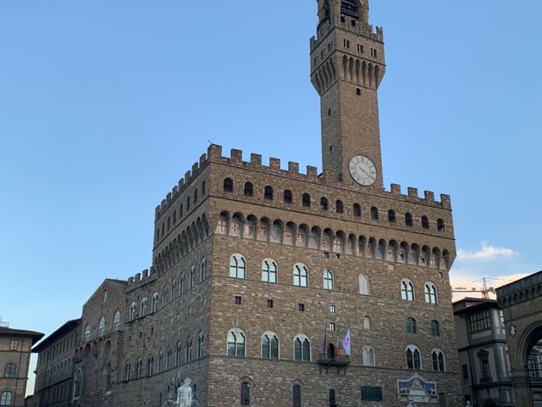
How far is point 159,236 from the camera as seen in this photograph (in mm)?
50303

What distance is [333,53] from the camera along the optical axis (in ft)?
159

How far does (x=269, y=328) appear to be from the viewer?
39.3 meters

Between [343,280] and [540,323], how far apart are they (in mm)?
12832

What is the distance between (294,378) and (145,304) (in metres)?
17.2

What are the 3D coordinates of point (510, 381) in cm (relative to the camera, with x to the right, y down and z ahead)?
(1818, 1355, 4690)

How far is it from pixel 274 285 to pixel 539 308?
16045 mm

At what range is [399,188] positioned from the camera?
1862 inches

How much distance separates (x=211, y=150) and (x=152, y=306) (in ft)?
50.6

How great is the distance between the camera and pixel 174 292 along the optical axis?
4568 cm

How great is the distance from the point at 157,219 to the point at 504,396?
3056 cm

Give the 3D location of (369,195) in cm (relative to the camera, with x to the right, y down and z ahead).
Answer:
(726, -59, 4563)

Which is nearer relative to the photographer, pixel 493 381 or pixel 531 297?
pixel 531 297

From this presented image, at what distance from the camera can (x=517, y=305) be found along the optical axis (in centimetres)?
3793

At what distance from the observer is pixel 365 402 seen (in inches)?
1593

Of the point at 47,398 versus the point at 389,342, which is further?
the point at 47,398

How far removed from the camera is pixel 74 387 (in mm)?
59848

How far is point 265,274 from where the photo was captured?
133 feet

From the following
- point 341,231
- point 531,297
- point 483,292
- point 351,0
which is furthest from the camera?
point 483,292

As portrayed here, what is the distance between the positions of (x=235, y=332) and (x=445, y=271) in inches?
722

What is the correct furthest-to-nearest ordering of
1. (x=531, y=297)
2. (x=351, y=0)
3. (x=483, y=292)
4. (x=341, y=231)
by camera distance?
(x=483, y=292)
(x=351, y=0)
(x=341, y=231)
(x=531, y=297)

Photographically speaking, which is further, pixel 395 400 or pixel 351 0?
pixel 351 0

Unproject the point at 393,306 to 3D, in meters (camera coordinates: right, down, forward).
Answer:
(8.72, 7.34, 44.05)
